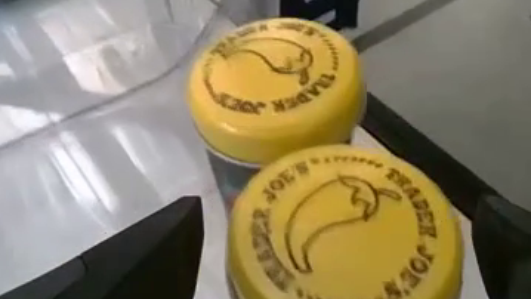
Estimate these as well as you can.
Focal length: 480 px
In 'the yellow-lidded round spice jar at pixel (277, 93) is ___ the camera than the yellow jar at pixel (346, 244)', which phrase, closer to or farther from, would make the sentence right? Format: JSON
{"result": "farther from"}
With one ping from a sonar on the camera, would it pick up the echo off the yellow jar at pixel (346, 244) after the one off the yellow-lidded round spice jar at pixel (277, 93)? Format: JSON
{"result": "no"}
